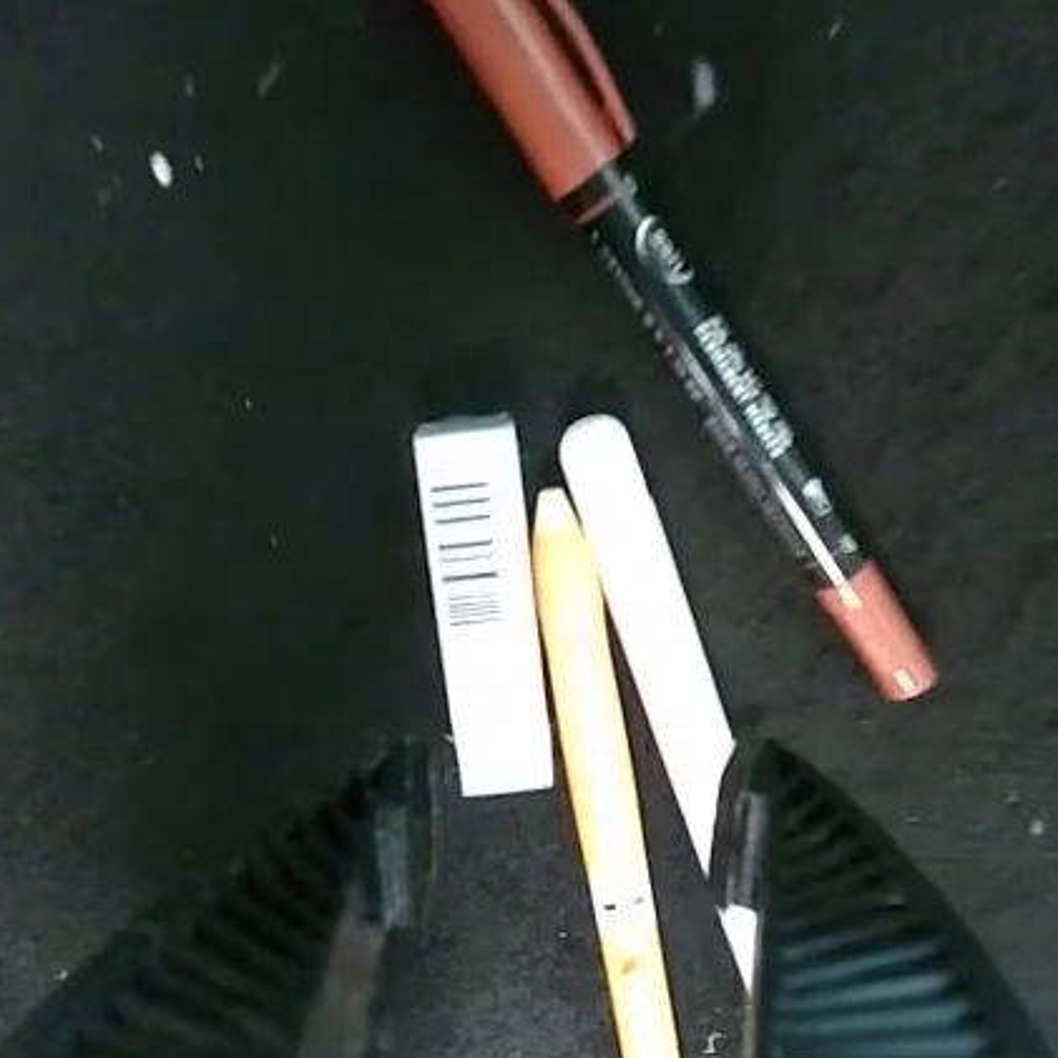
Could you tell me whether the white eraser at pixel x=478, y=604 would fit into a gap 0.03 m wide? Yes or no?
Yes
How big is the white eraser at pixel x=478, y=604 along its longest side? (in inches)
Approximately 2.6 in
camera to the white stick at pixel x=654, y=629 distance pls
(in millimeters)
Approximately 194 mm
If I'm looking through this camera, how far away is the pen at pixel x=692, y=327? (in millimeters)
Approximately 179 mm
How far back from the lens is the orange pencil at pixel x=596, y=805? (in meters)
Approximately 0.202 m
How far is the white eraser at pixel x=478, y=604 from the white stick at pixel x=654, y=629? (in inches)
Approximately 1.2 in
